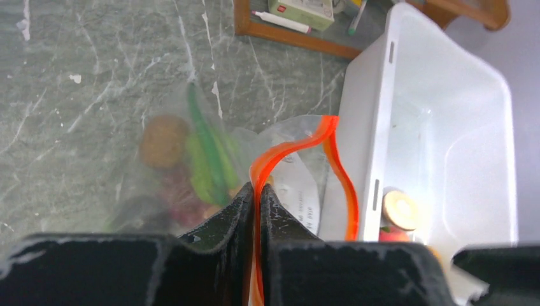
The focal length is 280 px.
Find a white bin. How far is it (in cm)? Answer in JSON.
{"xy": [426, 137], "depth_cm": 60.5}
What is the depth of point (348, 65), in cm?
54.7
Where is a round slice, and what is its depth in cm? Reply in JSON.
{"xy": [400, 207], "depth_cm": 48.7}
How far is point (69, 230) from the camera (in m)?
0.310
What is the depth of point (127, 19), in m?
0.379
